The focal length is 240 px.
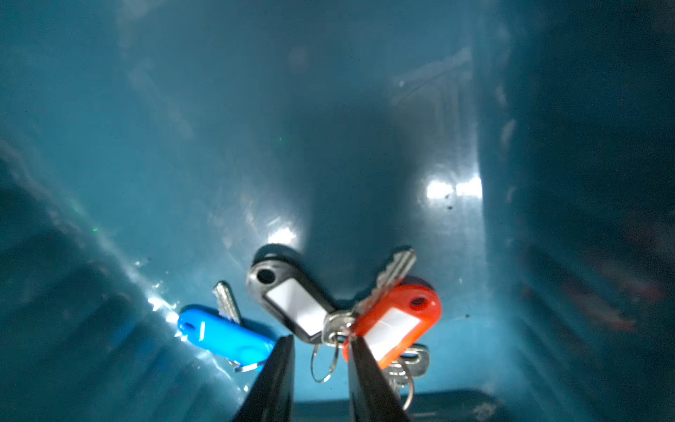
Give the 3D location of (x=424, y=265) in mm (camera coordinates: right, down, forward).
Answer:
(33, 17, 80)

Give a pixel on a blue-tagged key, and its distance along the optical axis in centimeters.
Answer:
[226,338], 10.7 centimeters

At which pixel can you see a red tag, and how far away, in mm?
[398, 321], 88 mm

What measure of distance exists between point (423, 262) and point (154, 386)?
0.119m

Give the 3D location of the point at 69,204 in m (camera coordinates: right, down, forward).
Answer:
(-0.089, -0.002, 0.081)

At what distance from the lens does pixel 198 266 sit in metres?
0.093

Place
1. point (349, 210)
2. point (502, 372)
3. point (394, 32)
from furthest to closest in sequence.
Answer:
point (502, 372), point (349, 210), point (394, 32)

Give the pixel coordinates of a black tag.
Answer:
(291,303)

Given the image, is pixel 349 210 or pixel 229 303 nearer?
pixel 349 210

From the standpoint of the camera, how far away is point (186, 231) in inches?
3.35

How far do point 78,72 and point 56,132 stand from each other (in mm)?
21

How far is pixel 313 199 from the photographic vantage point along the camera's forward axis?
0.240 ft

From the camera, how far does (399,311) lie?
8.6 cm

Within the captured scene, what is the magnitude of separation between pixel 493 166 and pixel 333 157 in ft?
0.138

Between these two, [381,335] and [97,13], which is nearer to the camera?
[97,13]

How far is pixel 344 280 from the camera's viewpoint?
8.7cm

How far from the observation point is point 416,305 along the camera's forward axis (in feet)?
0.283

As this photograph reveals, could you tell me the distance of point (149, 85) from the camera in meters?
0.063

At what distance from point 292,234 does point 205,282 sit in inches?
1.81

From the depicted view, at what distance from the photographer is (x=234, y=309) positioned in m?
0.102
